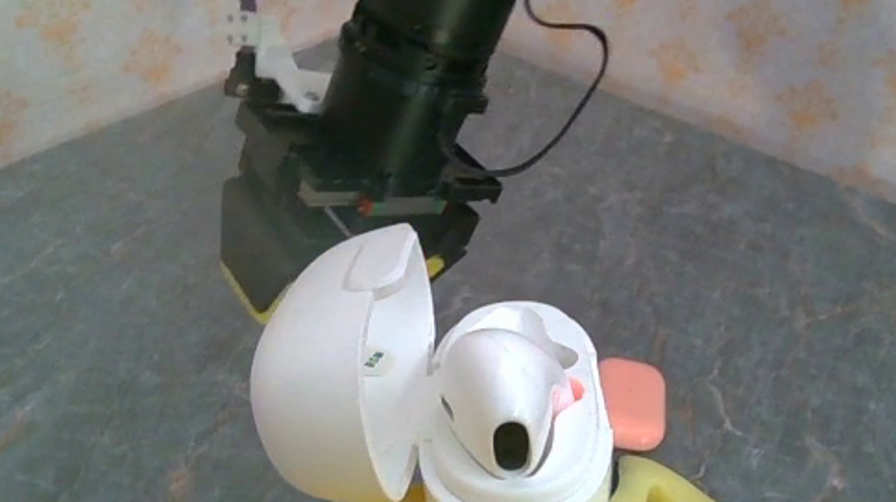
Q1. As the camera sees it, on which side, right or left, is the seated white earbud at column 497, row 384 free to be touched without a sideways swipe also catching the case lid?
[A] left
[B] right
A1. B

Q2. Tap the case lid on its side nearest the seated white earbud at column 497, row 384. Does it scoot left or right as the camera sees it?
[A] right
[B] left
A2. B

